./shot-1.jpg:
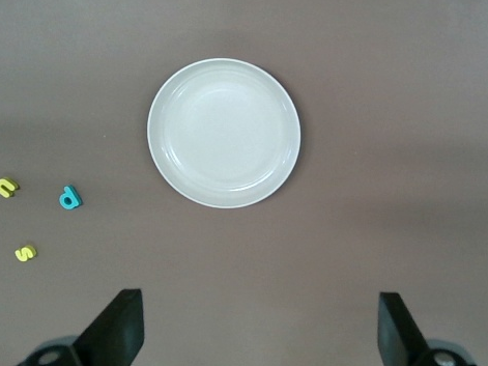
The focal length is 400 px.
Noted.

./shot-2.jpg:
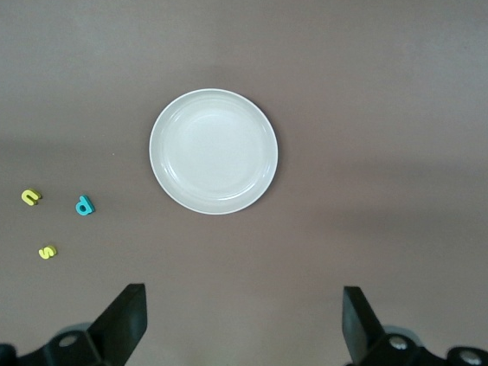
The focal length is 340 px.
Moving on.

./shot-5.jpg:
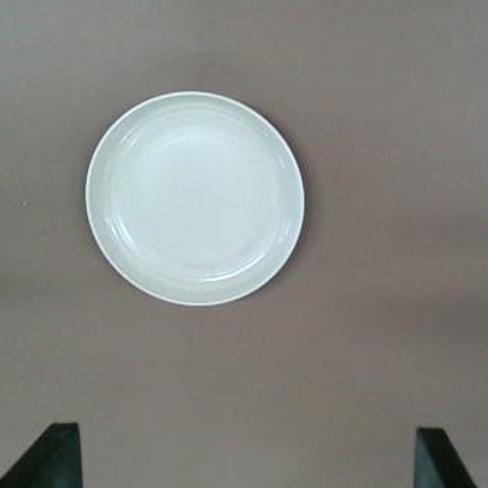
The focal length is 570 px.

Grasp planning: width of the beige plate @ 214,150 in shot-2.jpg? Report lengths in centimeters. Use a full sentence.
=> The estimated width of the beige plate @ 214,150 in shot-2.jpg is 20.1 cm.
